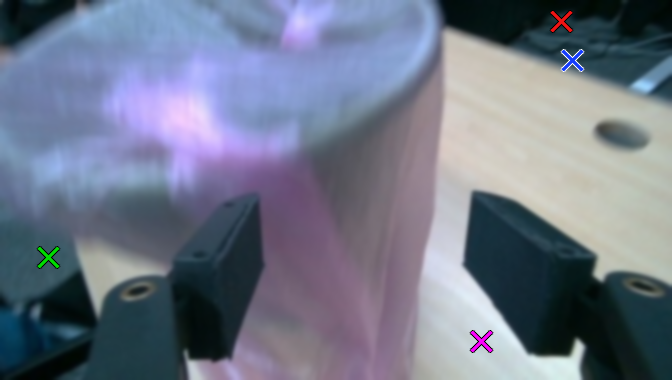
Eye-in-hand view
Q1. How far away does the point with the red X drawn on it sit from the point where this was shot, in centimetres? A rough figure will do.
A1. approx. 178 cm

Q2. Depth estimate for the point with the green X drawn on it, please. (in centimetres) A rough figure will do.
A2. approx. 114 cm

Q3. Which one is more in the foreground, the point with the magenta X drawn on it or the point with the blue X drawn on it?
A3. the point with the magenta X drawn on it

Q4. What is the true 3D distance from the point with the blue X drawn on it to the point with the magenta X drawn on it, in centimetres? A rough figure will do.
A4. approx. 178 cm

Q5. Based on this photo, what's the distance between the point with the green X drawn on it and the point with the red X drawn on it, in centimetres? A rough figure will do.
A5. approx. 249 cm

